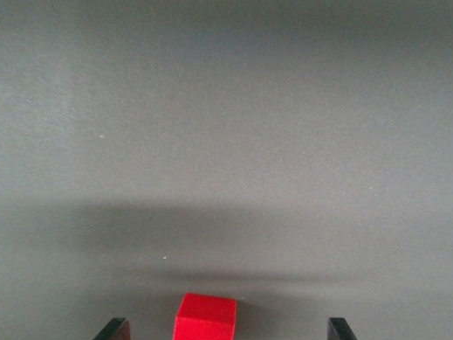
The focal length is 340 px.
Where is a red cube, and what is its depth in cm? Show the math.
Pixel: (205, 318)
Edges: (174, 330), (232, 338)
Size in the image = sqrt((232 - 174)^2 + (338 - 330)^2) = 59 px
True size ≈ 3.5 cm
Distance from the camera = focal length * true size / size in the image = 340 * 3.5 / 59 = 20.2 cm
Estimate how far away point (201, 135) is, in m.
0.217
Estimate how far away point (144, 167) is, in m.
0.219
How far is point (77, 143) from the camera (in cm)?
21.6
